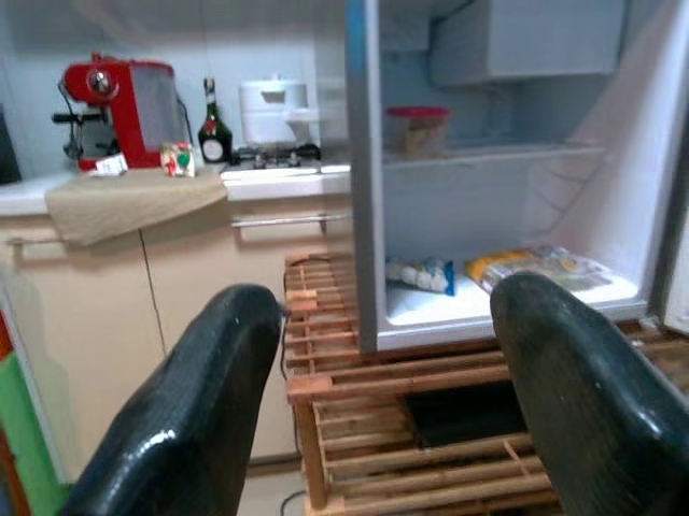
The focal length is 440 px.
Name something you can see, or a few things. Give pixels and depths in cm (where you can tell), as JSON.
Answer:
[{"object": "red coffee machine", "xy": [113, 97], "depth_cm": 108.4}, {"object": "red-lidded jar", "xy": [415, 128], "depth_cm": 58.5}, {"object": "blue-white packet", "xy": [421, 275], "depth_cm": 62.7}, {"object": "yellow packet", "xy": [537, 264]}]

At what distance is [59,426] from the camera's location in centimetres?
100.1

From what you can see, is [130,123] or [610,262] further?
[130,123]

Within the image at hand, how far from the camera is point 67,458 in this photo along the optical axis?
1.032 meters

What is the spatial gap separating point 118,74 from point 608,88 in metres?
1.055

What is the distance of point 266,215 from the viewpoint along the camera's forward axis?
2.971ft

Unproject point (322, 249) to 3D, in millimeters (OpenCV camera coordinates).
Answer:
(-56, -17, 945)

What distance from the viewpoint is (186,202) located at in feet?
2.781

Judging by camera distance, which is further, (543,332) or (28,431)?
(28,431)

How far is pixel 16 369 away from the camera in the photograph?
0.930 metres

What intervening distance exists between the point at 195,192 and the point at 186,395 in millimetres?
845

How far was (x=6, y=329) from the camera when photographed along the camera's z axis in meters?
0.909

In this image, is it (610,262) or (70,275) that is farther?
(70,275)

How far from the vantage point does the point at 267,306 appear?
0.310ft

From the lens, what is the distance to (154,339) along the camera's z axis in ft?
3.161

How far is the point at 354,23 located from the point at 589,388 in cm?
43.8

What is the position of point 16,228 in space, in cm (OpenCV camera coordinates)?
(-64.9, -5.8, 85.0)

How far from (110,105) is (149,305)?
538 mm
